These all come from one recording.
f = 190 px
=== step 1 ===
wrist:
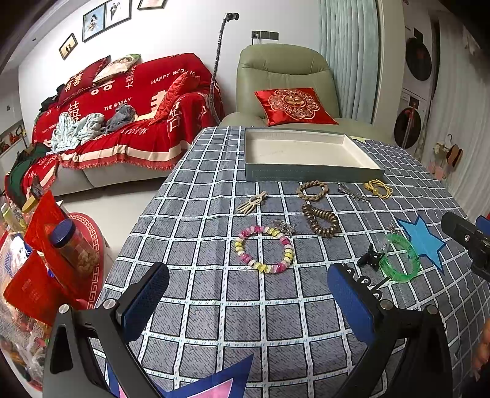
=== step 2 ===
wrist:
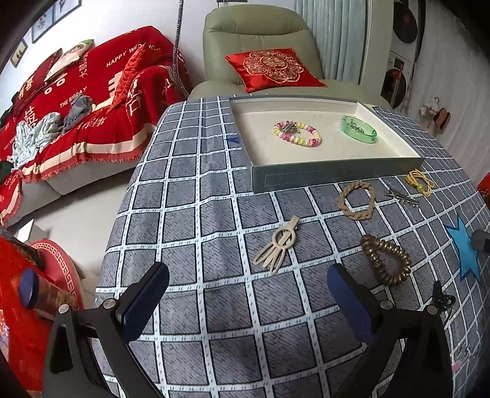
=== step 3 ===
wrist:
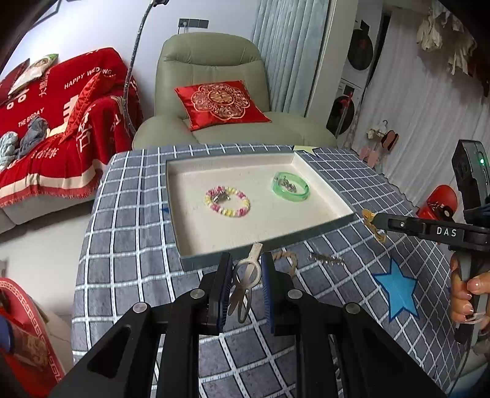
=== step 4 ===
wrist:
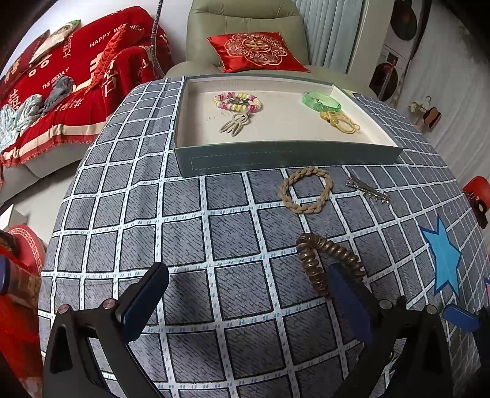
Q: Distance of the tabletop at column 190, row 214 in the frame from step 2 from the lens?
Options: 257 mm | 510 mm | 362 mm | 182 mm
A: 182 mm
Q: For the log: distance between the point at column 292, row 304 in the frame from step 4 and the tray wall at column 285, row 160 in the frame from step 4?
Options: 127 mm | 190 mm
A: 127 mm
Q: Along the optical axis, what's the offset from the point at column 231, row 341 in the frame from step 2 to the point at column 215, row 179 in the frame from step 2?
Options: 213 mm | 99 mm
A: 99 mm
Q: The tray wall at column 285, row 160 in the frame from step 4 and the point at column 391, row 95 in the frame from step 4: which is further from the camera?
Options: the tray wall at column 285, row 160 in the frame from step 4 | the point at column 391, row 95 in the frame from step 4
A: the point at column 391, row 95 in the frame from step 4
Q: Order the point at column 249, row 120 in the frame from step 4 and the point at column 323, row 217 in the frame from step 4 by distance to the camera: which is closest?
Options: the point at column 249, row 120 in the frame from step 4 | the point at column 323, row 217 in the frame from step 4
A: the point at column 323, row 217 in the frame from step 4
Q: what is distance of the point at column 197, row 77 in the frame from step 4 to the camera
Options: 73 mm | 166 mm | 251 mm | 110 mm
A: 251 mm
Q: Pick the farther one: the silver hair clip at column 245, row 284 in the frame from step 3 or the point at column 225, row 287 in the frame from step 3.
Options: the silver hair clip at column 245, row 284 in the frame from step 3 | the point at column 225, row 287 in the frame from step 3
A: the silver hair clip at column 245, row 284 in the frame from step 3
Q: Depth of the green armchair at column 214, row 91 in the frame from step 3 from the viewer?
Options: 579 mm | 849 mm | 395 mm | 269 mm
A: 849 mm
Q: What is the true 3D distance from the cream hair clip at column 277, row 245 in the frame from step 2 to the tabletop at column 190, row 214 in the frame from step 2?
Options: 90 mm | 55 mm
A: 90 mm
